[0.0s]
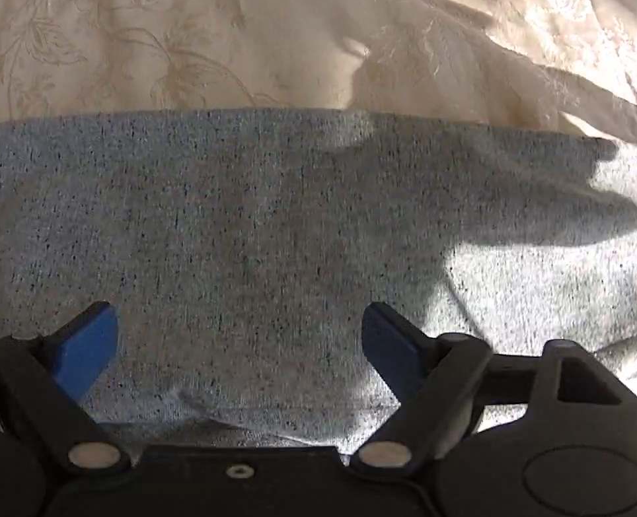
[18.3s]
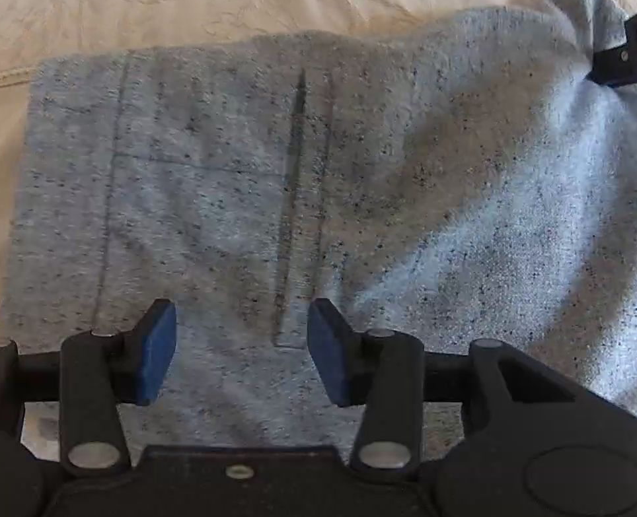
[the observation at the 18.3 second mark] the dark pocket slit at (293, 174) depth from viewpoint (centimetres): 17.5
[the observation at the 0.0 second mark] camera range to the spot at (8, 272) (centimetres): 25.4
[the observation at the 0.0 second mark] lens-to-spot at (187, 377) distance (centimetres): 24.5
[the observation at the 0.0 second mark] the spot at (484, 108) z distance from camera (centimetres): 30.9
